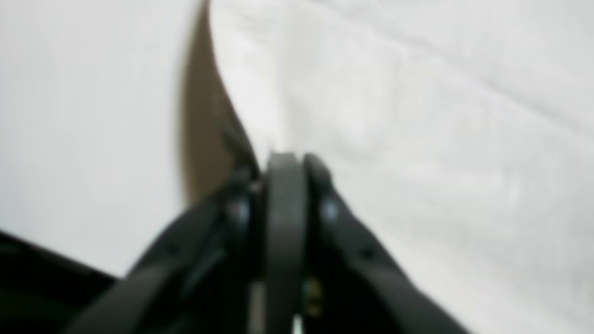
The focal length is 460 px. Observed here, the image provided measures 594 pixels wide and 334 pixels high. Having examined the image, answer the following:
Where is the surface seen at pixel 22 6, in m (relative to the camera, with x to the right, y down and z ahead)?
(-0.069, -0.040, 0.114)

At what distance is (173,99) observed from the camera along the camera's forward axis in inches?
4.59

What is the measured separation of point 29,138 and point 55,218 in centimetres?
2.1

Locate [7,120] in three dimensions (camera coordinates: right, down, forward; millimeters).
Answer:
(-74, -12, 113)

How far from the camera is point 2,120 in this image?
4.45 inches

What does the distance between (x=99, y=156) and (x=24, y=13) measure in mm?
40

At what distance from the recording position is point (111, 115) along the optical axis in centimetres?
11.5

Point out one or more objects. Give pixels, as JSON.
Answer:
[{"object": "t-shirt", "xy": [477, 156]}]

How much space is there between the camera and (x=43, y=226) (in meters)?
0.114

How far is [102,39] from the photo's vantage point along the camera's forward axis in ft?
0.379

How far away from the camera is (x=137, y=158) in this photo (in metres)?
0.116

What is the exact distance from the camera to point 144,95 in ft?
0.381

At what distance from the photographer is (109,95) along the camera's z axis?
0.115m
